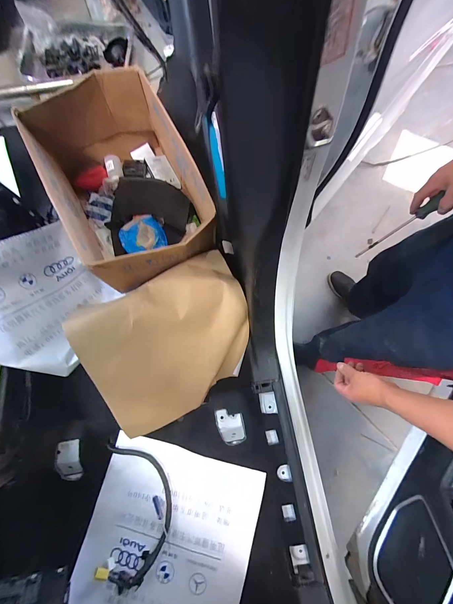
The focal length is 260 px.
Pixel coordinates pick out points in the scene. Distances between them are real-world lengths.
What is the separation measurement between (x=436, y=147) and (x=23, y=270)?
215.6 centimetres

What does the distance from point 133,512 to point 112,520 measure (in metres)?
0.061

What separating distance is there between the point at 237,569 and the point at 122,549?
301 millimetres

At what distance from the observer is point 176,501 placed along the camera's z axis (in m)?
0.694

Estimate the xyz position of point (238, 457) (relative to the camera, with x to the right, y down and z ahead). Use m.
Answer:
(0.033, 0.431, 0.713)

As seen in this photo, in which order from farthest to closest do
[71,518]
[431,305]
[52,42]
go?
[52,42] > [71,518] > [431,305]

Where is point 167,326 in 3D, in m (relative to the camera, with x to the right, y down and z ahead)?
(-0.146, 0.060, 0.639)

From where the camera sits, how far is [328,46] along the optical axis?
0.278m

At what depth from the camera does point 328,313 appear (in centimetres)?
121.7

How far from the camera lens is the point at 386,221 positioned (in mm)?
1354

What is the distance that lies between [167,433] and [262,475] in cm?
28.4

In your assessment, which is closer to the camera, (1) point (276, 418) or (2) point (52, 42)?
(1) point (276, 418)

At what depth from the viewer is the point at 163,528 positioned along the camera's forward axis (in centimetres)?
67.1

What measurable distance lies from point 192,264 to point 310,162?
362 millimetres

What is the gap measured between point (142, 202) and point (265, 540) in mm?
1044

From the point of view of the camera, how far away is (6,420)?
0.659 m

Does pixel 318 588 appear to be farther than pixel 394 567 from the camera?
Yes

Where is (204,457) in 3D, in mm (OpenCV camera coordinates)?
(-60, 427, 709)

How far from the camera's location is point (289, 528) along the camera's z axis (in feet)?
2.242

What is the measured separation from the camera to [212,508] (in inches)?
27.06

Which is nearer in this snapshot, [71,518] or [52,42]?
[71,518]

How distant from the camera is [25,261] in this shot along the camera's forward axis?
725mm

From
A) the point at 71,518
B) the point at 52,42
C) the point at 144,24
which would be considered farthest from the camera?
the point at 144,24
